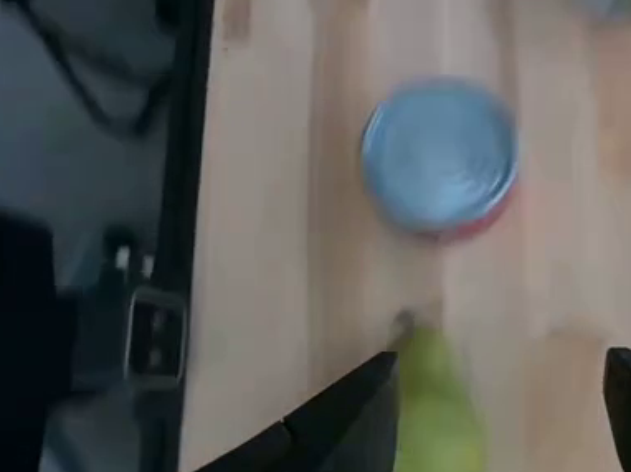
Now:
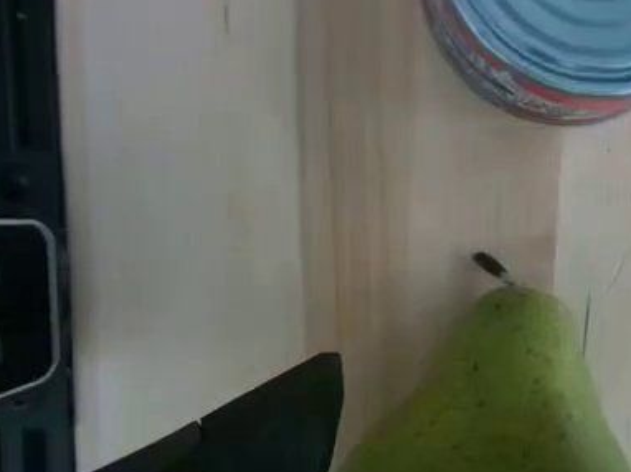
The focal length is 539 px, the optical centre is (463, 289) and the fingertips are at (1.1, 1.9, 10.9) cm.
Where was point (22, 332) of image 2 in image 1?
[169, 347]
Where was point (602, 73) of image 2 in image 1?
[457, 213]
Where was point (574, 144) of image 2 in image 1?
[454, 253]
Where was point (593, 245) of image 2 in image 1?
[467, 304]
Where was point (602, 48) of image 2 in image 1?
[454, 204]
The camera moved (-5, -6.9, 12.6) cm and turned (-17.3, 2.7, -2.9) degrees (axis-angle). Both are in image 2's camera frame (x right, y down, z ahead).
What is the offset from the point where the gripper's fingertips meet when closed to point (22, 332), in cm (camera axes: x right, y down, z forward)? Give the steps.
In image 1: (169, 347)
Lens distortion: small
With the camera's turn undone = (169, 347) rotated by (17.3, -2.7, 2.9) degrees = (131, 166)
Shift in y = 166 − 332 = -166 px
Pixels from centre = 166 − 289 = -123 px
Depth = (focal length × move down − pixels from centre × move ahead) / shift = (539 × (-6.9) − (-123) × 12.6) / (-166) = (-3719.1 − (-1549.8)) / (-166) = -2169.3 / (-166) = 13.1 cm
Right of the camera ≈ -10.9 cm
Down from the camera ≈ 1.1 cm
Offset = (right, down, depth) − fingertips = (-10.9, 1.1, 13.1) − (1.1, 1.9, 10.9) = (-12.0, -0.8, 2.2) cm
Between the fingers? no
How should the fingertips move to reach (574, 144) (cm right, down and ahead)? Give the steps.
In image 1: (454, 253)
Lens distortion: small
With the camera's turn undone = (454, 253) rotated by (17.3, -2.7, 2.9) degrees = (433, 79)
Shift in x = 433 − 574 = -141 px
Pixels from centre = 433 − 463 = -30 px
Depth = (focal length × move right − pixels from centre × move ahead) / shift = (539 × (-5) − (-30) × 12.6) / (-141) = (-2695 − (-378)) / (-141) = -2317 / (-141) = 16.4 cm
Right of the camera = (x − centre x) × depth / focal length = (574 − 463) × 16.4 / 539 = 3.4 cm
Down from the camera = (y − centre y) × depth / focal length = (144 − 289) × 16.4 / 539 = -4.4 cm
Offset = (right, down, depth) − fingertips = (3.4, -4.4, 16.4) − (1.1, 1.9, 10.9) = (2.3, -6.3, 5.5) cm
Between the fingers? no
